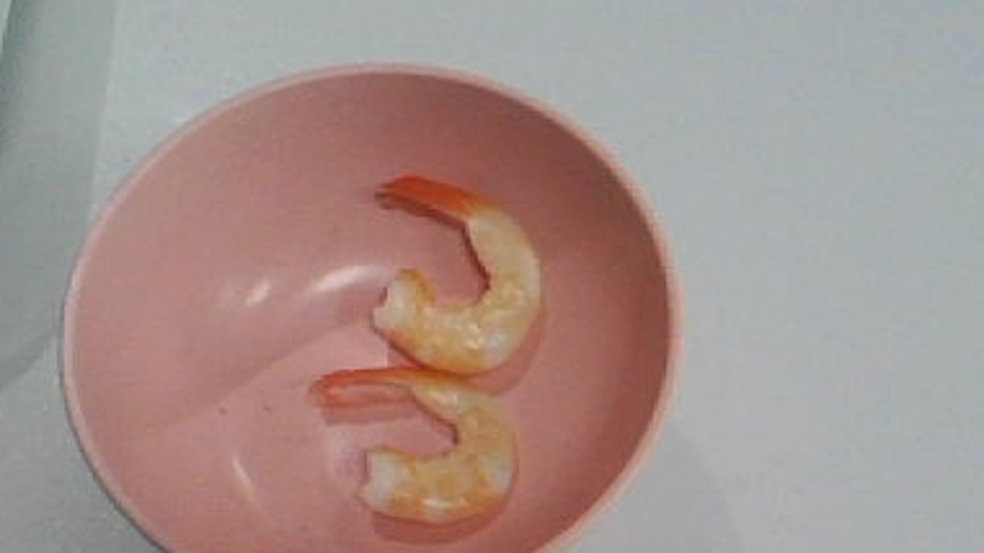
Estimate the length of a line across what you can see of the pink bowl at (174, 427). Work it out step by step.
Real span ≈ 13.1 cm
Edge pixels: (68, 341), (677, 341)
Span in the image = 677 - 68 = 609 px
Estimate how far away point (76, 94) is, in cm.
38.2
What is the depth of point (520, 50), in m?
0.380
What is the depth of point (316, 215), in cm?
32.7
